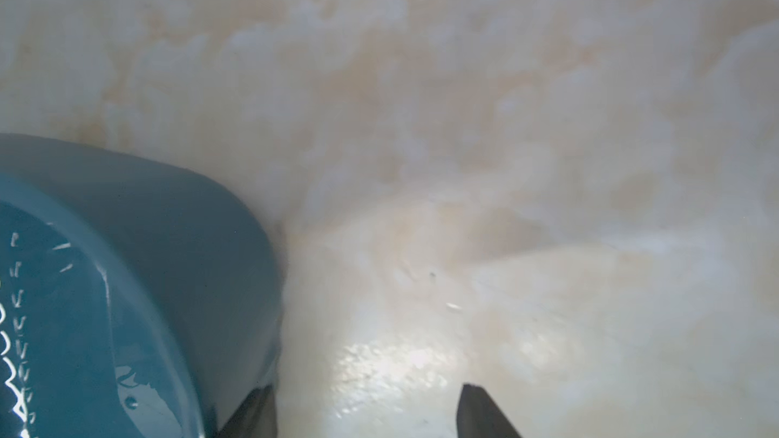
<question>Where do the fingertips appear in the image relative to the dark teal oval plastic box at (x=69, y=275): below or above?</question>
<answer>below</answer>
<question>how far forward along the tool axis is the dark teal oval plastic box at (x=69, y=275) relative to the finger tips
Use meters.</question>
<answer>roughly 0.057m</answer>
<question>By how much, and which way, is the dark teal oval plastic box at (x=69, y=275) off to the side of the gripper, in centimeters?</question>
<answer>12.7cm left</answer>
